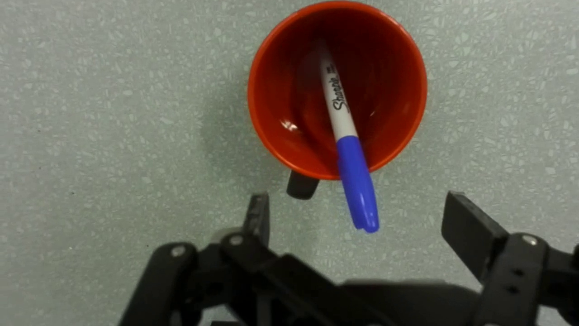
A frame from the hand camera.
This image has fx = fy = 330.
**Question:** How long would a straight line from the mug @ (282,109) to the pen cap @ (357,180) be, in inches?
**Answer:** 3

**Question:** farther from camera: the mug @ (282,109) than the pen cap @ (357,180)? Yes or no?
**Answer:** Yes.

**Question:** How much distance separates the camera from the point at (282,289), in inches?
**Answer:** 3

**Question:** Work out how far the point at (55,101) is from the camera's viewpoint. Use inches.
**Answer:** 11

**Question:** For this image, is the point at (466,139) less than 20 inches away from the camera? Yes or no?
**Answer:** Yes.

